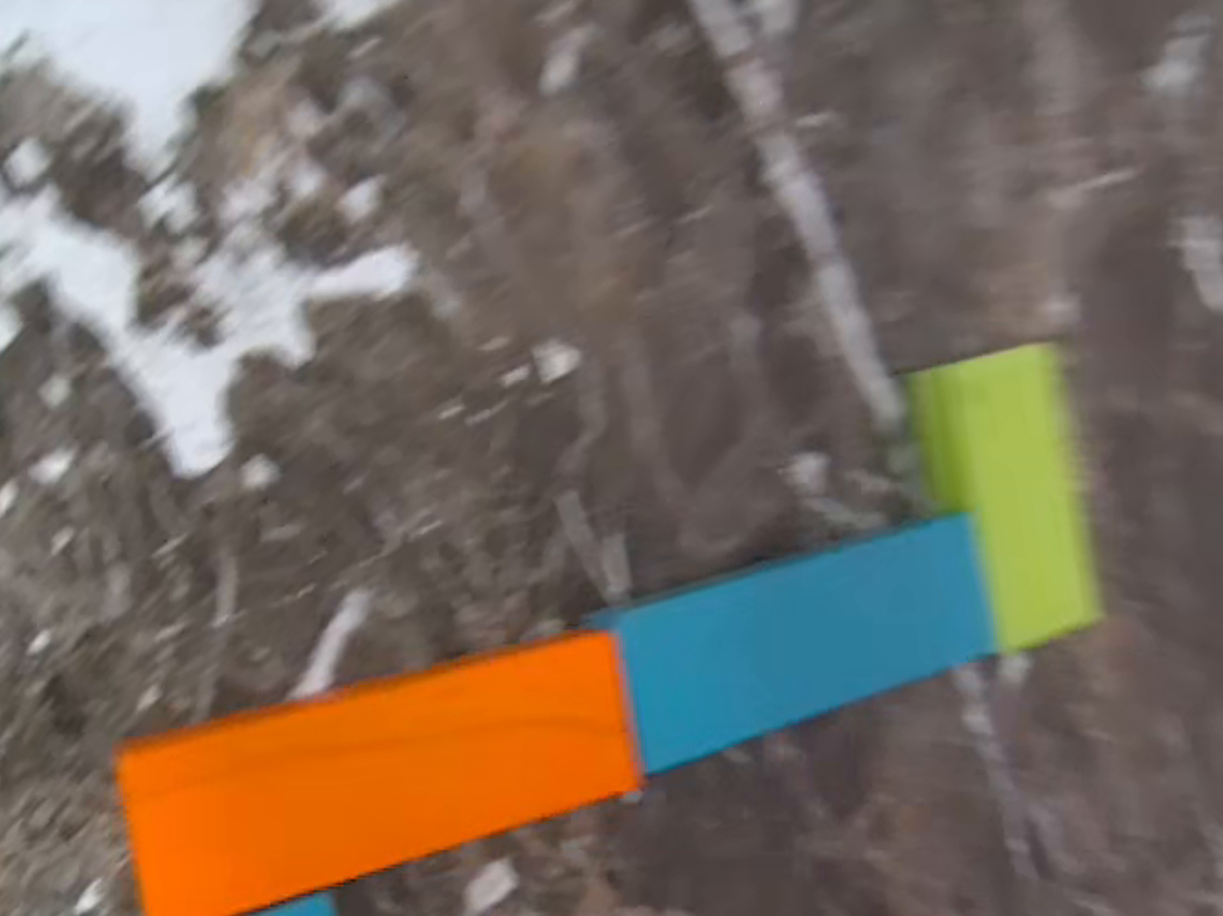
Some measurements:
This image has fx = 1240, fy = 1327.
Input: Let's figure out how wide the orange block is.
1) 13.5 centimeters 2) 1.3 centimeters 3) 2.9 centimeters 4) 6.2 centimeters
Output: 3)
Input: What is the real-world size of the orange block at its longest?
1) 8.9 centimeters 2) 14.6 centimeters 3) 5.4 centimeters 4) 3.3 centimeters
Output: 1)
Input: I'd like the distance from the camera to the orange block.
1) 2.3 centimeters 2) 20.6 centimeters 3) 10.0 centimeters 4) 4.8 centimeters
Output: 2)
